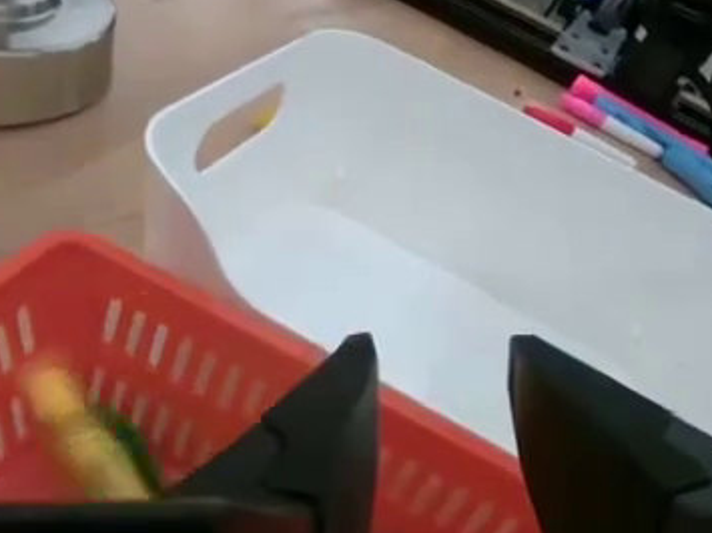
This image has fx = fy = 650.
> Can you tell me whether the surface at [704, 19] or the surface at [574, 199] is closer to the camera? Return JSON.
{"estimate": "surface at [574, 199]"}
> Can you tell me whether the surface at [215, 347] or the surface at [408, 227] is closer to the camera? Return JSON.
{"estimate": "surface at [215, 347]"}
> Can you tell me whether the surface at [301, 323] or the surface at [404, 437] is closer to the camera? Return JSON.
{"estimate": "surface at [404, 437]"}
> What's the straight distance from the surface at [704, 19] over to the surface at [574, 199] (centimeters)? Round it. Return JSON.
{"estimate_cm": 35}
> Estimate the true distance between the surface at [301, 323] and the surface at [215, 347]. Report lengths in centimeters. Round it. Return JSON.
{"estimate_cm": 8}
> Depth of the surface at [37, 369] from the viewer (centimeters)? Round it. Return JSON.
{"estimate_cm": 17}
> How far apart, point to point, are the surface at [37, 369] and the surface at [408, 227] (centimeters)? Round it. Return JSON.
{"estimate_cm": 15}
